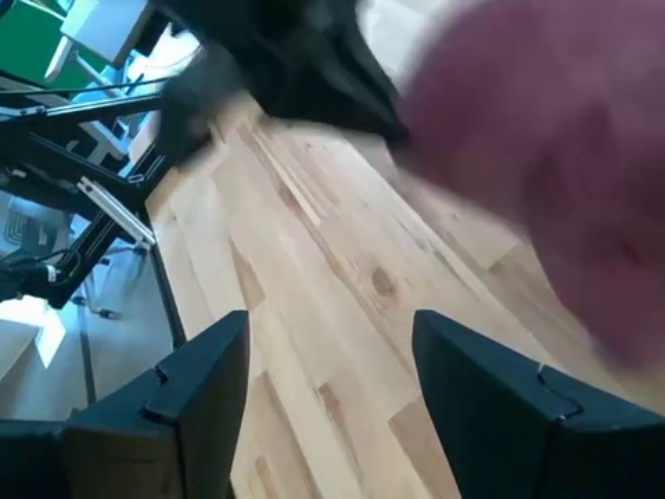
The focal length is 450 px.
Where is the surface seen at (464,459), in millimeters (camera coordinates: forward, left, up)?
(84, -24, -38)

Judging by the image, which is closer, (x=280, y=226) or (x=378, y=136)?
(x=378, y=136)

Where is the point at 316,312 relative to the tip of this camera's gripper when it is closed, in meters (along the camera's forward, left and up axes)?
(0.347, 0.019, -0.045)

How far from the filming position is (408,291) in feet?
1.33

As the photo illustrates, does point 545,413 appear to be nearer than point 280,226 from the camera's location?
Yes

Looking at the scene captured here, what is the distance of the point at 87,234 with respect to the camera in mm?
818

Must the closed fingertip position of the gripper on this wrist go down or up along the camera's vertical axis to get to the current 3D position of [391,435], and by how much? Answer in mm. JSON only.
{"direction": "down", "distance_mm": 134}

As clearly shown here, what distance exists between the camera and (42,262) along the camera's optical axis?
775 mm

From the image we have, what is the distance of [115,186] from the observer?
72.3 centimetres

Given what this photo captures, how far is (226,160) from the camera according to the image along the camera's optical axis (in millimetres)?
650

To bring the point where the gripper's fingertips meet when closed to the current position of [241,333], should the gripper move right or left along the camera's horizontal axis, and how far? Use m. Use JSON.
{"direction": "left", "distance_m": 0.020}

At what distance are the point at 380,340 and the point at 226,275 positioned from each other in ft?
0.79

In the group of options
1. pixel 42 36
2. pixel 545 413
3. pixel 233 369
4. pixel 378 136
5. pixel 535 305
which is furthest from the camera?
pixel 42 36

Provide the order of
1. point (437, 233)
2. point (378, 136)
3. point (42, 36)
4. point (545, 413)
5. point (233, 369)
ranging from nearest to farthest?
point (545, 413), point (233, 369), point (378, 136), point (437, 233), point (42, 36)

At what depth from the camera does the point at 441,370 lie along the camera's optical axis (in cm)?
9.2

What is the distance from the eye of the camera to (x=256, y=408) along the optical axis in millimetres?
460

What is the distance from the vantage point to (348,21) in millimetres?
237

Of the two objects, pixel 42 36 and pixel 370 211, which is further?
pixel 42 36

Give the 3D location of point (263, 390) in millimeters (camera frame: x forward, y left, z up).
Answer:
(463, 72, -147)

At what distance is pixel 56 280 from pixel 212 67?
780 millimetres

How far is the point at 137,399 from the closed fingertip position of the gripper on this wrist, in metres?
0.06

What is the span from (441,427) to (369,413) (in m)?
0.31

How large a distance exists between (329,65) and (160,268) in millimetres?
521

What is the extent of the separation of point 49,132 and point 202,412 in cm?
71.1

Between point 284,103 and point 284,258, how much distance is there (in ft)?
0.96

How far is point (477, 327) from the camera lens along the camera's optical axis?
0.36m

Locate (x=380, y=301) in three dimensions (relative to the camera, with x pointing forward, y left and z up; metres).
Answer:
(0.418, -0.043, -0.048)
